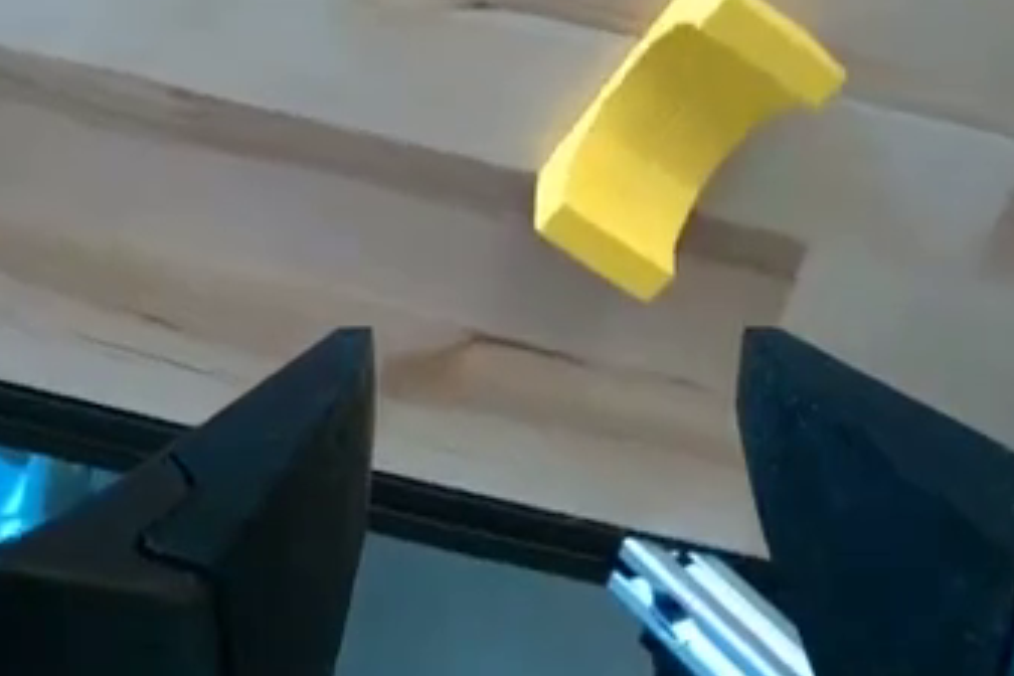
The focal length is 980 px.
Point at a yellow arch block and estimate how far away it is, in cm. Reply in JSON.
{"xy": [728, 61], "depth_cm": 19.6}
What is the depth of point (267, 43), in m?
0.220
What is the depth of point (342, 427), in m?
0.086
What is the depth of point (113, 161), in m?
0.234
